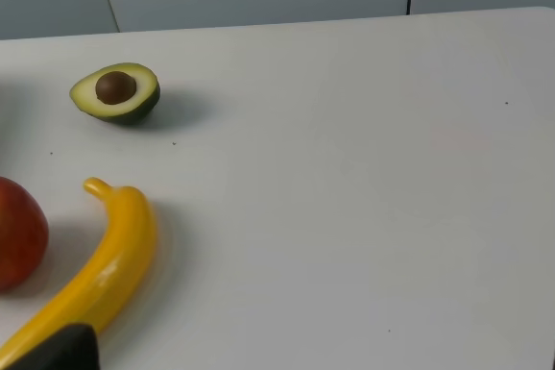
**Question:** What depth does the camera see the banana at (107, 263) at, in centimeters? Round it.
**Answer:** 41 centimeters, roughly.

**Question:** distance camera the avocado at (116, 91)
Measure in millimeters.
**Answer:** Somewhere near 525 millimeters.

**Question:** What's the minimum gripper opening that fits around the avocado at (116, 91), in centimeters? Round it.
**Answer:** 8 centimeters wide.

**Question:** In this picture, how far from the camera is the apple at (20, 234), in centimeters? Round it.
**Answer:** The camera is 41 centimeters from the apple at (20, 234).

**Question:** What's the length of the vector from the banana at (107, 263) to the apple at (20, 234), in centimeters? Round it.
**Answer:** My estimate is 6 centimeters.

